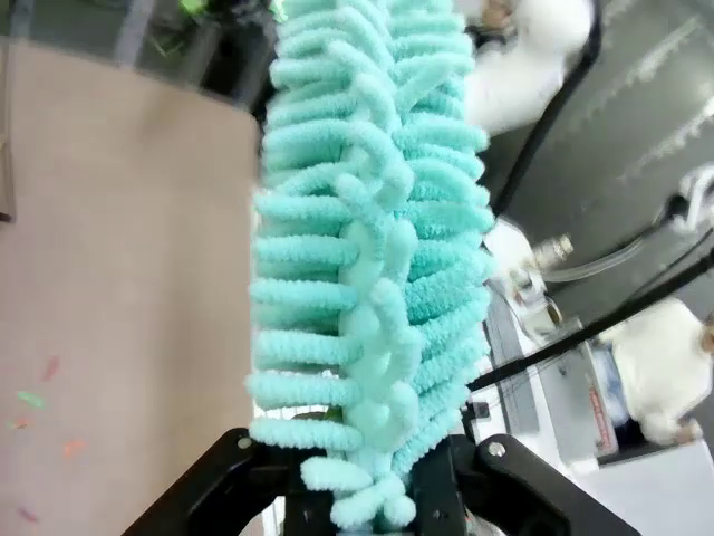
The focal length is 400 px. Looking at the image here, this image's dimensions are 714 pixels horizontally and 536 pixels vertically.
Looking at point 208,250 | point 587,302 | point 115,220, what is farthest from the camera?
point 587,302

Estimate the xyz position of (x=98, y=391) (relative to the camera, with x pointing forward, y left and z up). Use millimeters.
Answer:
(403, 310, -141)

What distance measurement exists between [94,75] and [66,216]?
0.332 m

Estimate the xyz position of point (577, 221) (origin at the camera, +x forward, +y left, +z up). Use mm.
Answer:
(2204, -1344, 319)

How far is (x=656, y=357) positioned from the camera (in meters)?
1.297

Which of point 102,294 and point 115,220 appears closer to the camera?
point 102,294

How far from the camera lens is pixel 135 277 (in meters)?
0.499

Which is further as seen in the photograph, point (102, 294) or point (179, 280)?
point (179, 280)

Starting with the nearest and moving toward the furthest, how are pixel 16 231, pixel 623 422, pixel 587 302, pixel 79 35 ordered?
pixel 16 231 < pixel 623 422 < pixel 79 35 < pixel 587 302

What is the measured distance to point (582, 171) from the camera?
215.4 cm

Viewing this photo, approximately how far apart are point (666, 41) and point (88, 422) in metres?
2.879

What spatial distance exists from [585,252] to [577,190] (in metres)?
0.388

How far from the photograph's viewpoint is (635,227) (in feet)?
6.259

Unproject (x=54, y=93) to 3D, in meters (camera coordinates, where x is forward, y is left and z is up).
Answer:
(0.518, 0.535, 0.319)

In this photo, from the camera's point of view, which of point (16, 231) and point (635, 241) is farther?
point (635, 241)

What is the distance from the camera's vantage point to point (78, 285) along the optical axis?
1.451 ft

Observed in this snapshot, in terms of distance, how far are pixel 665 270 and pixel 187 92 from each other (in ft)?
7.732

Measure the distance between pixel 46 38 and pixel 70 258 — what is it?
6.463ft

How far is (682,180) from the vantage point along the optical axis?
1.665 meters

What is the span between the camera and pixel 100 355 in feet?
1.392

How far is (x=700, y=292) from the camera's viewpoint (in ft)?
5.387

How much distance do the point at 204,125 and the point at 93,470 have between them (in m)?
0.621

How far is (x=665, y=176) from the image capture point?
5.730ft
